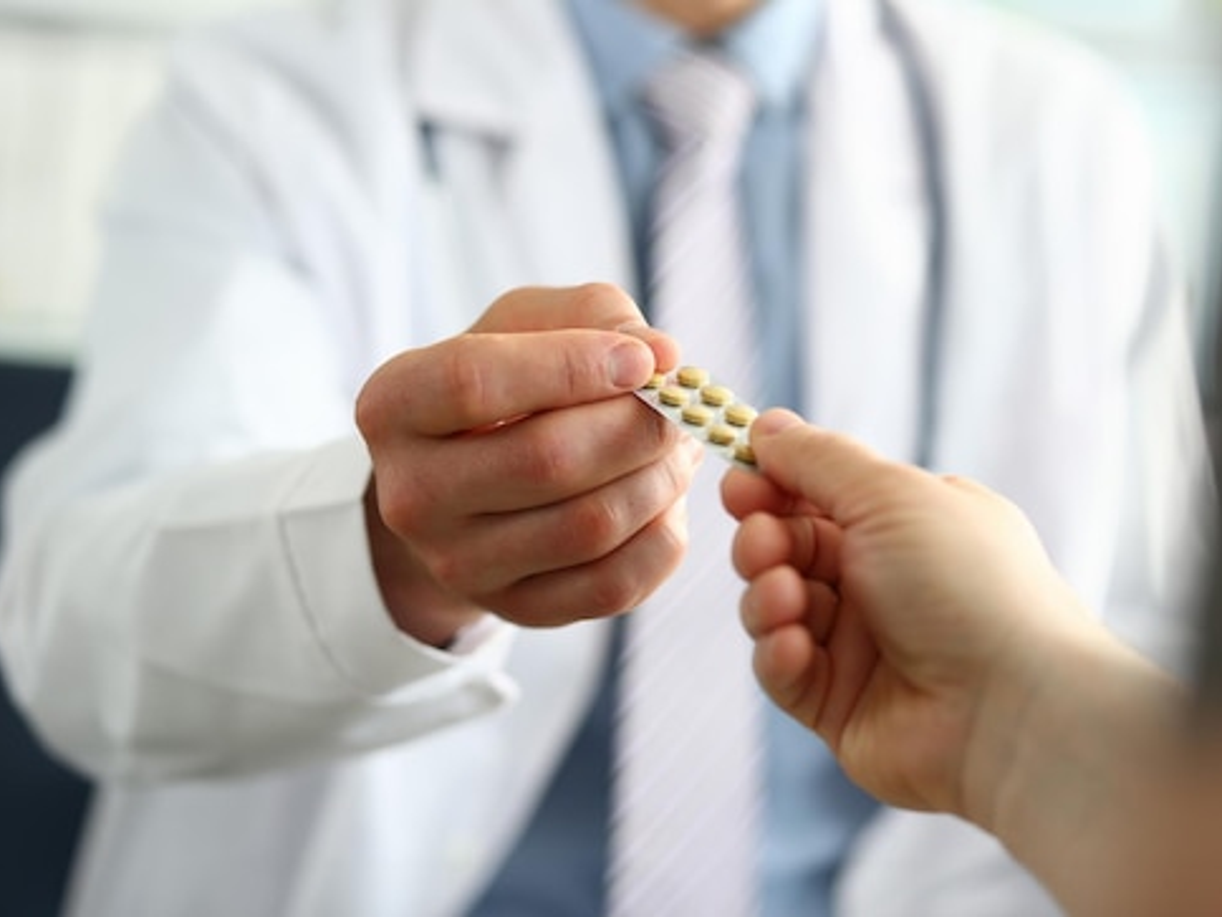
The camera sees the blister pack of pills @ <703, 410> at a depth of 75 centimetres.
